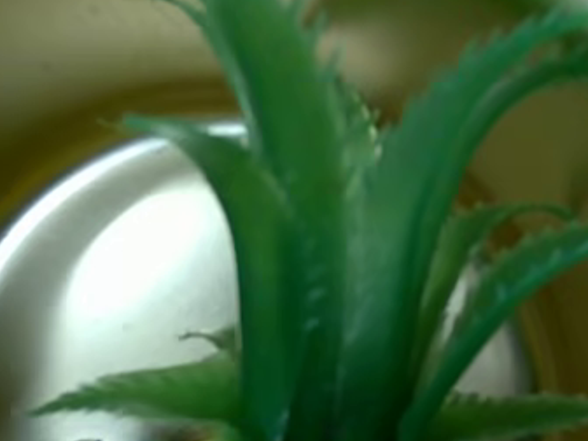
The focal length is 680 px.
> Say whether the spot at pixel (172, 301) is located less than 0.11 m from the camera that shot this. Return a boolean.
False
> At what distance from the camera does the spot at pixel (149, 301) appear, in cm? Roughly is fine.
14 cm.
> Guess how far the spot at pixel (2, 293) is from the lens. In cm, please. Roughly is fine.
14 cm.
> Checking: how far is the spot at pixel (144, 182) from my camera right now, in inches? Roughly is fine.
6 in.
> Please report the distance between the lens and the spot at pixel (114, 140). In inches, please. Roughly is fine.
5 in.
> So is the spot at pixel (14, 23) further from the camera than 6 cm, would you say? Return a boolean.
True
